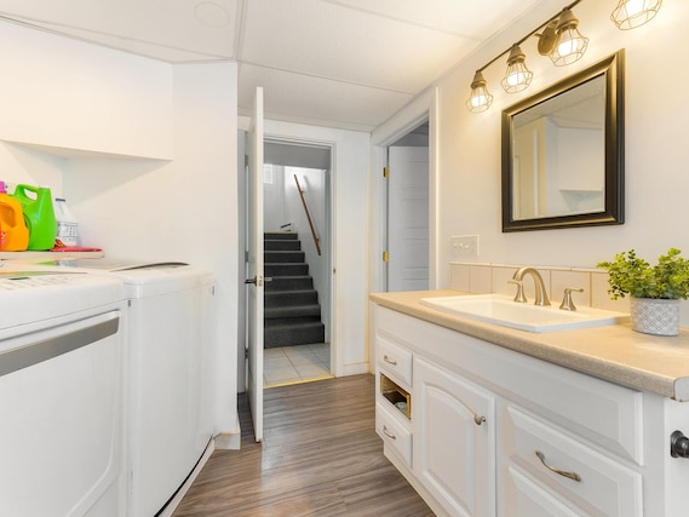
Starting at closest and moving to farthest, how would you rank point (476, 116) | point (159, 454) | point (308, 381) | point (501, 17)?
point (159, 454) → point (501, 17) → point (476, 116) → point (308, 381)

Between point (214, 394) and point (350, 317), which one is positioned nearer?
point (214, 394)

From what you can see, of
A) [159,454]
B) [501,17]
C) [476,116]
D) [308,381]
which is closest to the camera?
[159,454]

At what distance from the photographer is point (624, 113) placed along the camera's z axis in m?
1.09

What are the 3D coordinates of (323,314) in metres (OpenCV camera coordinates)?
(-0.25, 0.67, 3.86)

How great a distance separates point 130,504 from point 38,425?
0.57 m

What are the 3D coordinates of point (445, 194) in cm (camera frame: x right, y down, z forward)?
(60, -38, 193)

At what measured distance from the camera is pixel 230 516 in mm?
1280

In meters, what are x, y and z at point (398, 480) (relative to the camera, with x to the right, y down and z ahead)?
(0.26, 1.06, 1.53)

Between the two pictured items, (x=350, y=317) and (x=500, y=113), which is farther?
(x=350, y=317)

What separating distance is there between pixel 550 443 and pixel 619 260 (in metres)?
0.55

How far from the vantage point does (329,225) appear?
3.17 m

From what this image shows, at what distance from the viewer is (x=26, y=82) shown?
145 centimetres

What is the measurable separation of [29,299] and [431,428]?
1.28 metres

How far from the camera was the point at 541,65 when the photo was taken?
53.2 inches

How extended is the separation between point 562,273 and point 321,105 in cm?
184

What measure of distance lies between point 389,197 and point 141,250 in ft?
6.19

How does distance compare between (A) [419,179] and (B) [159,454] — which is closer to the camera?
(B) [159,454]

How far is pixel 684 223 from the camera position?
0.96 meters

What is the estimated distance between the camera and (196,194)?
175 centimetres

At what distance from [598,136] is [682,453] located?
3.33 ft

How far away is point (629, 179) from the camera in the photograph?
42.9 inches

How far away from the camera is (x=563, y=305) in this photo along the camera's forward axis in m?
1.17
